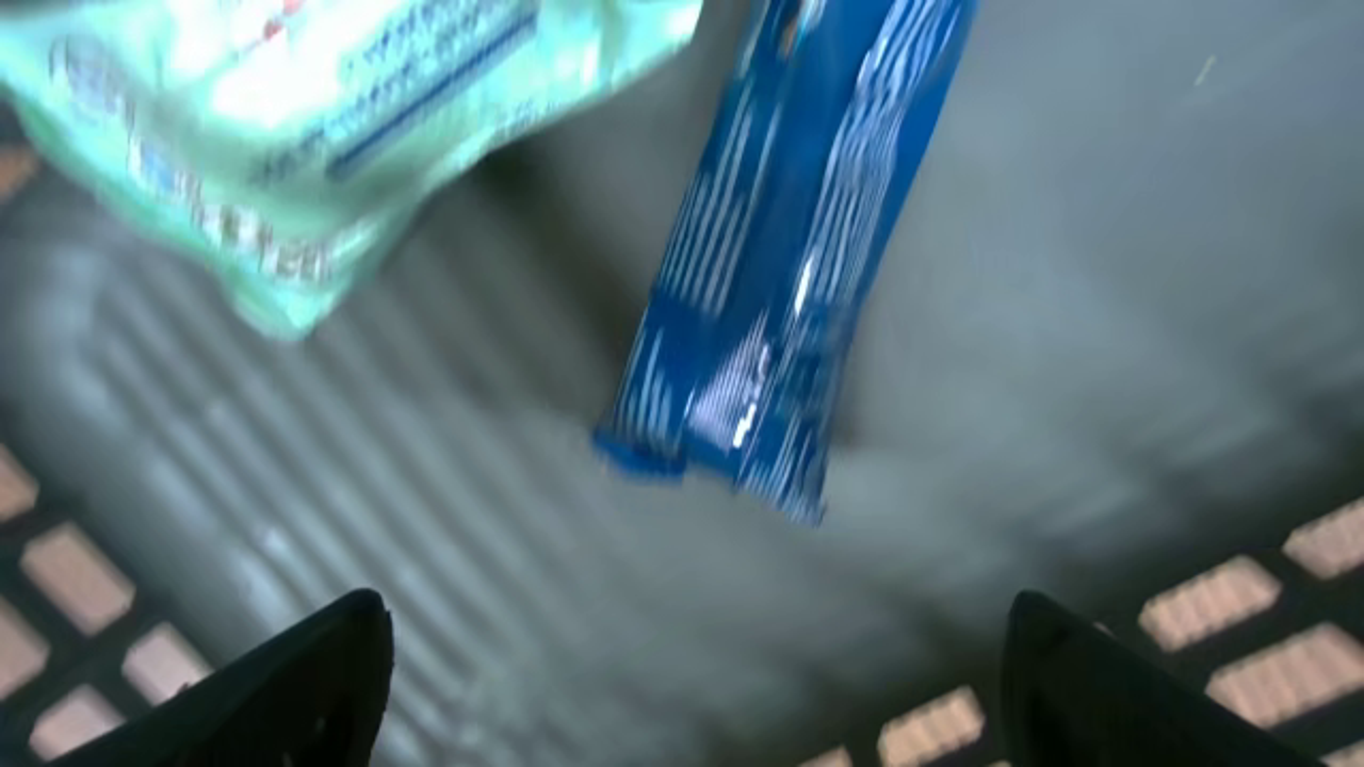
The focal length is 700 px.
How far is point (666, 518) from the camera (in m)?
0.193
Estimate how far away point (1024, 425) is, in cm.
17.9
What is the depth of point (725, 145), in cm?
14.0
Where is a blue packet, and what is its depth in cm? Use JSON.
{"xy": [832, 107], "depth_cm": 13.3}
